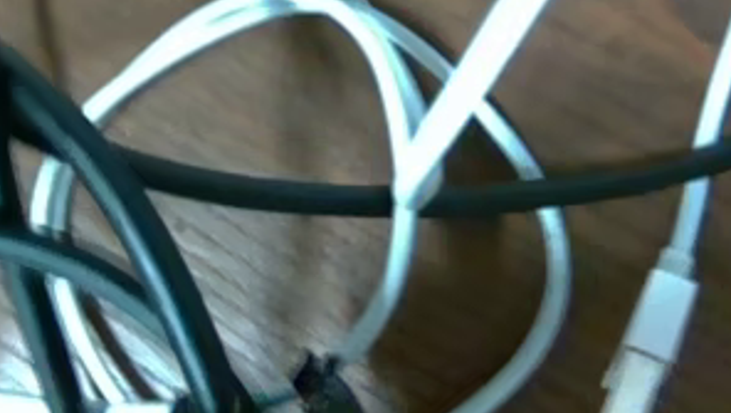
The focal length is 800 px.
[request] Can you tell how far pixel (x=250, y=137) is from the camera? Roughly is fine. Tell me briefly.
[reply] The range from the camera to pixel (x=250, y=137) is 5 inches.
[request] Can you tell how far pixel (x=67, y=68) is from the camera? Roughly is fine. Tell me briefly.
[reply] The range from the camera to pixel (x=67, y=68) is 6 inches.
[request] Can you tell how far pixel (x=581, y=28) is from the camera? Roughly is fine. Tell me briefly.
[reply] The range from the camera to pixel (x=581, y=28) is 5 inches.
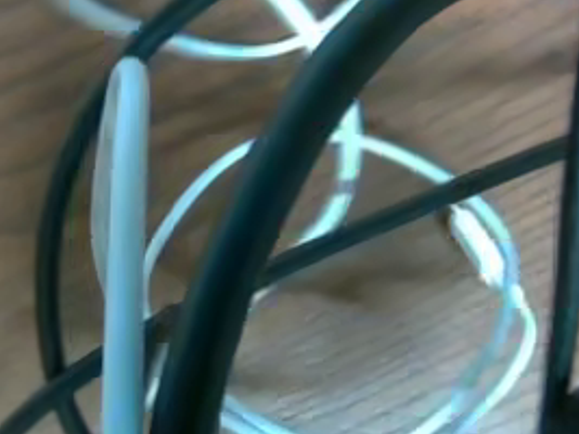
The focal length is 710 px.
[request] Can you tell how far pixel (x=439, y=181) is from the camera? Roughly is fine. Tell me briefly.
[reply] The range from the camera to pixel (x=439, y=181) is 8 inches.
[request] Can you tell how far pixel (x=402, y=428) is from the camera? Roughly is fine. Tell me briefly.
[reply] The range from the camera to pixel (x=402, y=428) is 8 inches.
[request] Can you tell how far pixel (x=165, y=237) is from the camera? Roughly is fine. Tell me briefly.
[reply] The range from the camera to pixel (x=165, y=237) is 8 inches.
